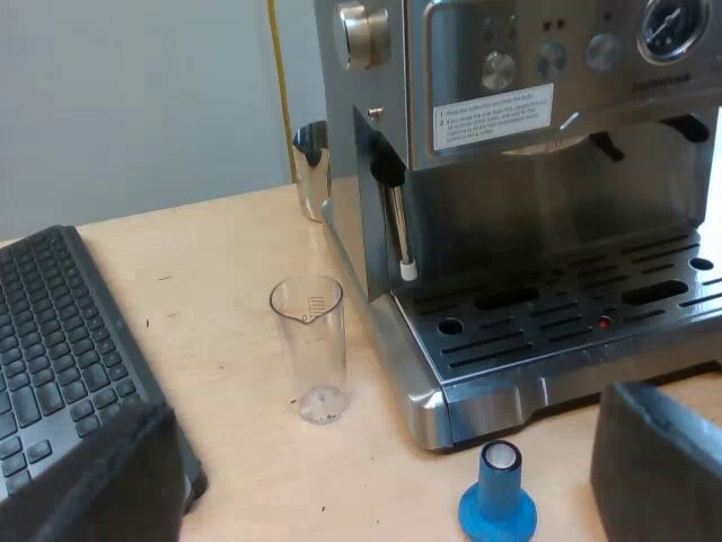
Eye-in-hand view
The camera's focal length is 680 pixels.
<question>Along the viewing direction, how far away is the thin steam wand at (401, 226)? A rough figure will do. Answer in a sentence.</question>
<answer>The thin steam wand at (401, 226) has a depth from the camera of 52 cm.</answer>
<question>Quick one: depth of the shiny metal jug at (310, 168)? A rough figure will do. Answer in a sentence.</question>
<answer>Along the camera's viewing axis, the shiny metal jug at (310, 168) is 73 cm out.</answer>
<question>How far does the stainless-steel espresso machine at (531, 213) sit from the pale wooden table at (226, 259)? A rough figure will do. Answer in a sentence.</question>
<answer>A straight line from the pale wooden table at (226, 259) to the stainless-steel espresso machine at (531, 213) would be 33 cm long.</answer>
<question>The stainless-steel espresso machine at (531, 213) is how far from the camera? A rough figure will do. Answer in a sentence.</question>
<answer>The stainless-steel espresso machine at (531, 213) appears at a camera distance of 56 cm.</answer>
